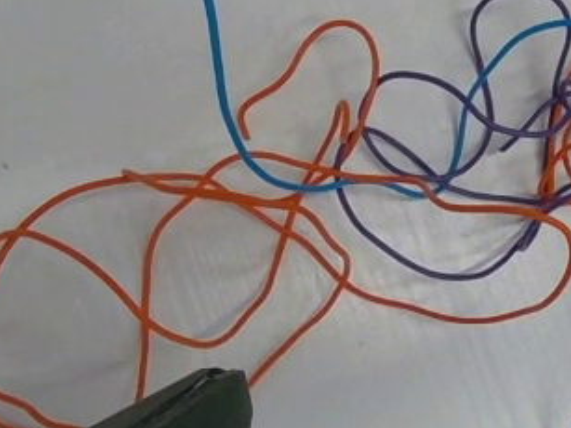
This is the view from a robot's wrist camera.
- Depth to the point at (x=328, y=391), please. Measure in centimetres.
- 25.3 centimetres
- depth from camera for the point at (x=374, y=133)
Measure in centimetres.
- 25.8 centimetres
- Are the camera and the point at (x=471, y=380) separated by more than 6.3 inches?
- yep
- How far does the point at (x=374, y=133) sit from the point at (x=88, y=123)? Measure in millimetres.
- 82 millimetres
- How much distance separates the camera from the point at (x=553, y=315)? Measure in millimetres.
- 257 millimetres
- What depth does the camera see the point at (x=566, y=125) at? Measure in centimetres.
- 26.0 centimetres
